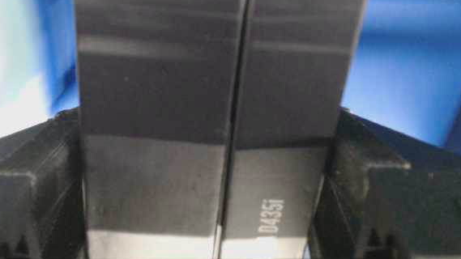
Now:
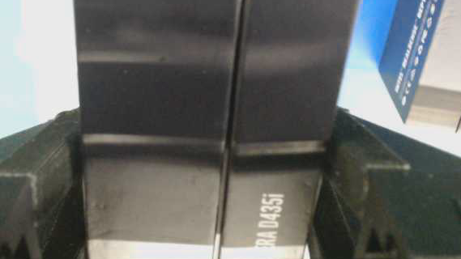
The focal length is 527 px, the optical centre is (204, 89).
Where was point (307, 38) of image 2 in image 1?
moved
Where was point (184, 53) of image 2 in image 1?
moved
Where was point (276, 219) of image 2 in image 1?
moved
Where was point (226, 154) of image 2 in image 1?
moved
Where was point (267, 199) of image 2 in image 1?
moved
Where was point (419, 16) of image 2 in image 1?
out of view
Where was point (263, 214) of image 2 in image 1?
moved
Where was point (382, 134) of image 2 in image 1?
on the gripper
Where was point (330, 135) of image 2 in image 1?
on the gripper
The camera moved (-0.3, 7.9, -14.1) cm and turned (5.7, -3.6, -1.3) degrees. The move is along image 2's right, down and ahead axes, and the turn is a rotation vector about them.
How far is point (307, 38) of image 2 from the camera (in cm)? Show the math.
Same point in image 1: it moved, so can't triangulate
Depth by eye: about 9.6 cm
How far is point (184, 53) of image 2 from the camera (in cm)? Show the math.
Same point in image 1: it moved, so can't triangulate
Depth by eye: about 9.7 cm
